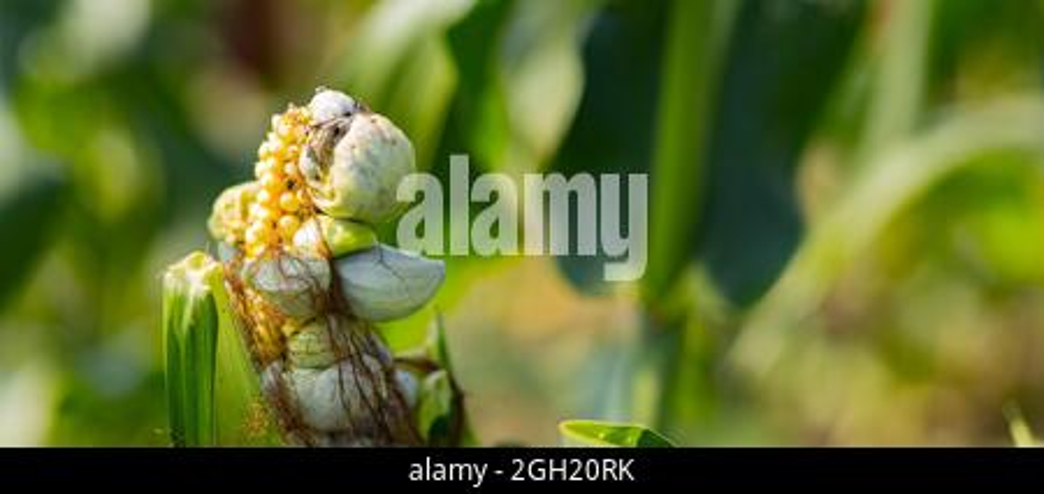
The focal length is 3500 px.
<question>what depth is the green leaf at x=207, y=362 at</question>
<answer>It's 1.32 m away.</answer>
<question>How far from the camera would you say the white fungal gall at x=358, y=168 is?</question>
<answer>1.28 m from the camera.</answer>
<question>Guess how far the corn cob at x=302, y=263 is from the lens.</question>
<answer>Somewhere near 1.30 m.</answer>
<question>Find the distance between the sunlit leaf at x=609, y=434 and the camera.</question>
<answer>Somewhere near 1.33 m.</answer>
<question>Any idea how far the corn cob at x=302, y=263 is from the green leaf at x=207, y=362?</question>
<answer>About 0.06 m.</answer>
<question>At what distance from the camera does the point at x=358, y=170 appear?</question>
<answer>Maybe 1.28 m.</answer>
